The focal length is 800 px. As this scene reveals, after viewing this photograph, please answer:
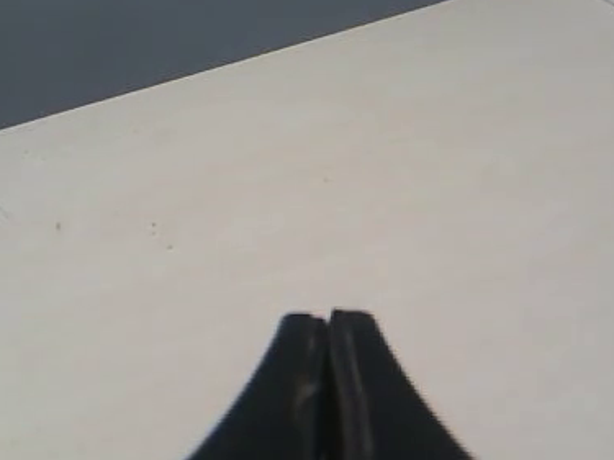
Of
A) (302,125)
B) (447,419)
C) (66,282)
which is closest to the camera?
(447,419)

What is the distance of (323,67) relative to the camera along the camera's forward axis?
0.638 meters

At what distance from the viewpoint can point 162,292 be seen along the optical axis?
0.452 metres

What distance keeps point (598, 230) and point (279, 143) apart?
228 millimetres

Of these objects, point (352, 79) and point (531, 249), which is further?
point (352, 79)

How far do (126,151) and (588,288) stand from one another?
34.7 cm

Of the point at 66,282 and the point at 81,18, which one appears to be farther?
the point at 81,18

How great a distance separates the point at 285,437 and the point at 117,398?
1.077ft

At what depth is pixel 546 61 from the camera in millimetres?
571

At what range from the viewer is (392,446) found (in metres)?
0.082

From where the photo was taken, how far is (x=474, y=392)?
35.3 cm

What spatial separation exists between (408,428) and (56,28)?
866 mm

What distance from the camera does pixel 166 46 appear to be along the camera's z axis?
92.1 centimetres

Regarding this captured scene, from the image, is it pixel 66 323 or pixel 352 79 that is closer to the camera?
pixel 66 323

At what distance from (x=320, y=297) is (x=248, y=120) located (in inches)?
8.43

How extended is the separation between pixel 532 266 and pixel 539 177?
7.8 centimetres

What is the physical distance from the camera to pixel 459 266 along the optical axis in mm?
417

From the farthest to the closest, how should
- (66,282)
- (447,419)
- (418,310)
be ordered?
(66,282) → (418,310) → (447,419)

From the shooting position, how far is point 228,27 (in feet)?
3.061

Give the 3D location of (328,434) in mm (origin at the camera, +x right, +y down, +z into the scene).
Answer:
(2, 23, 95)

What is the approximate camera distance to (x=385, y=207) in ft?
1.548

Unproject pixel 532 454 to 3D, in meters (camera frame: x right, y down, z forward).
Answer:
(0.088, 0.087, 0.324)

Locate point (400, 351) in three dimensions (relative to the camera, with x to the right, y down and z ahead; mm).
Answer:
(43, 56, 380)
